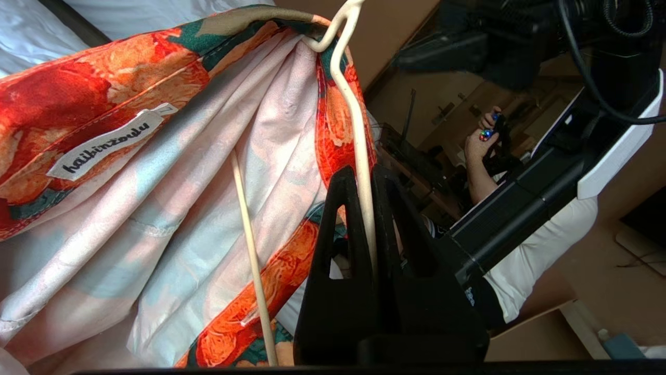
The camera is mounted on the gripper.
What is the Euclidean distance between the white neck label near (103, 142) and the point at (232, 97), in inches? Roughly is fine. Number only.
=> 2
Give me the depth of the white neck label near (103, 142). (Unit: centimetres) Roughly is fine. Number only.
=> 12
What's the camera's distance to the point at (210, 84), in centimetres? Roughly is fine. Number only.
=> 14
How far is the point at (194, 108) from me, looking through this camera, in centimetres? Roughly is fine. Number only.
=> 14
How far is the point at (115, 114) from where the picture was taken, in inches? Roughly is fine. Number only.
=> 5
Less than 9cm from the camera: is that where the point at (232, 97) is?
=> No.
